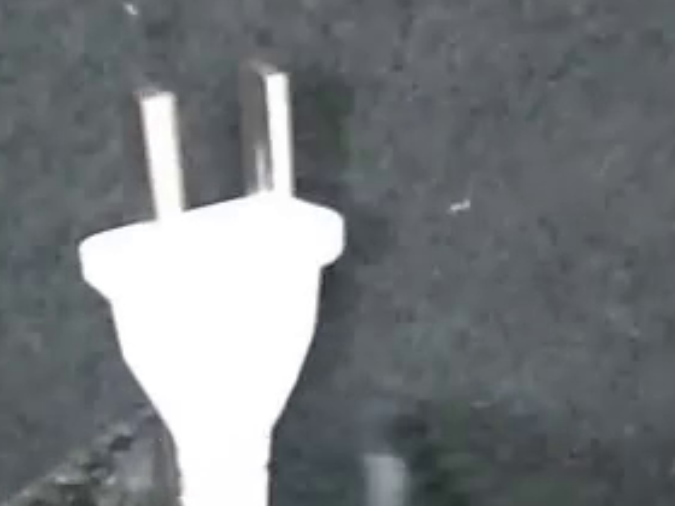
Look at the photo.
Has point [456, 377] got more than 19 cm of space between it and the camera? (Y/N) N
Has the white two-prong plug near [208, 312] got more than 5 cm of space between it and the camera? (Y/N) Y
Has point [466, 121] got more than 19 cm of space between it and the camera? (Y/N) N
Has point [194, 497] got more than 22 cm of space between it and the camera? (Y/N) N
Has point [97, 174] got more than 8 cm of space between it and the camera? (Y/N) Y
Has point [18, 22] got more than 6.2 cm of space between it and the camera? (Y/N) Y
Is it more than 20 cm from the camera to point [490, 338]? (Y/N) N
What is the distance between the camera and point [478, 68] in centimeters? 11.3
